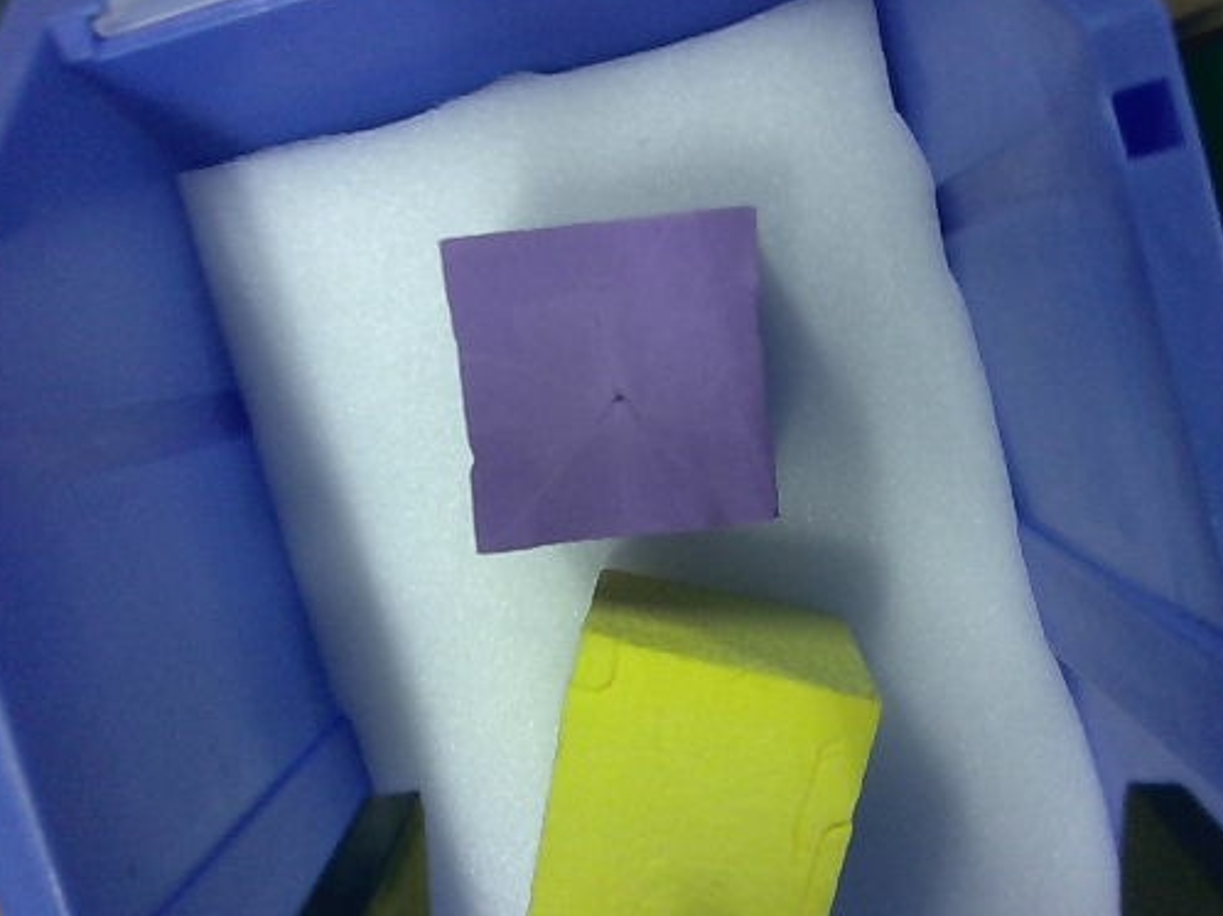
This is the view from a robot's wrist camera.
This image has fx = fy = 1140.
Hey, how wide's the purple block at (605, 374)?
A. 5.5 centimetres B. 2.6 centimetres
A
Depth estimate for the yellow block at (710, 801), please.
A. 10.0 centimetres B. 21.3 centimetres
B
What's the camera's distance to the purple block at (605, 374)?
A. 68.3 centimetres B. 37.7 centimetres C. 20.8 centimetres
C
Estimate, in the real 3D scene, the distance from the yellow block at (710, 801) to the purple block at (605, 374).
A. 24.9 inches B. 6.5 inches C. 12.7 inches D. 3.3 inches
D
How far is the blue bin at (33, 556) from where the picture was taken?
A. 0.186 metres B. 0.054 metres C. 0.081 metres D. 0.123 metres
A
